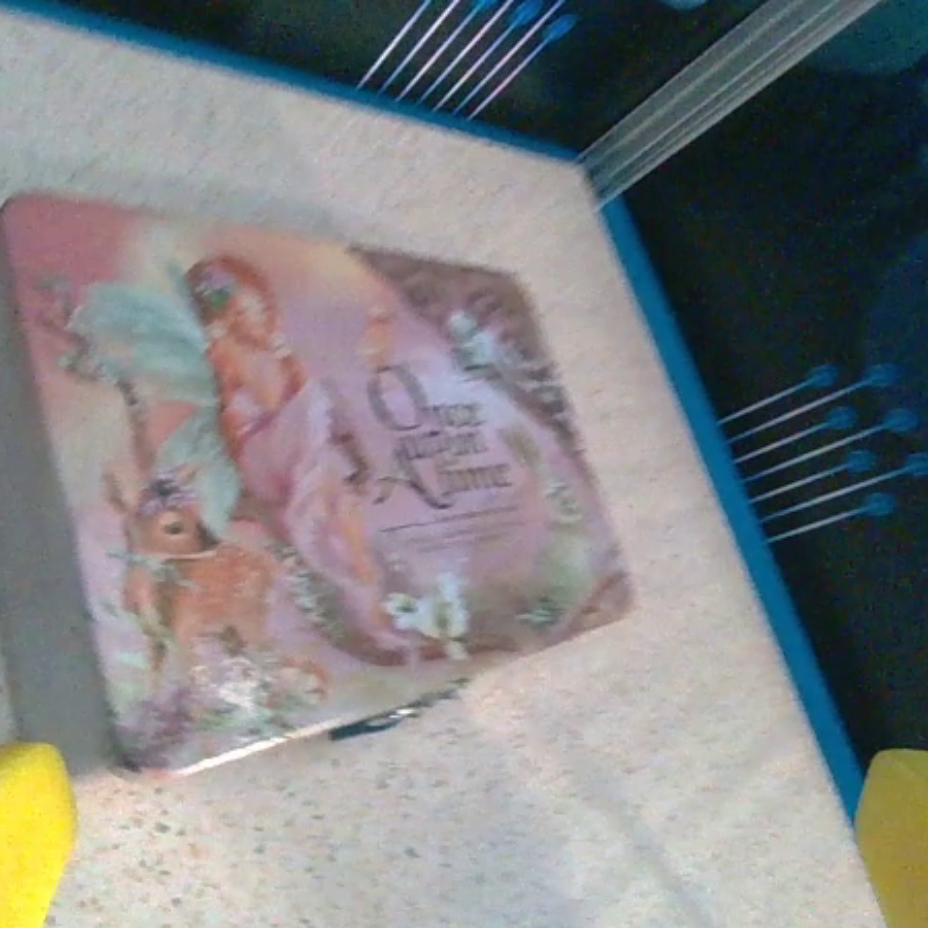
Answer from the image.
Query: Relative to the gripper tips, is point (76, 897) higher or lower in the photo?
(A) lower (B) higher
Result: (A)
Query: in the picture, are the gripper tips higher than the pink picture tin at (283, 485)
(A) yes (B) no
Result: (B)
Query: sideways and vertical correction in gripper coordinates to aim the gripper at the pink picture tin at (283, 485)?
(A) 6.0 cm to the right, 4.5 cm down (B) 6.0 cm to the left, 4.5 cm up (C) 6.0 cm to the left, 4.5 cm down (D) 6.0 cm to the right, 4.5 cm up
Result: (C)
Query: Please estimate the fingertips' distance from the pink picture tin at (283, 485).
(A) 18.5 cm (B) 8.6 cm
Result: (A)
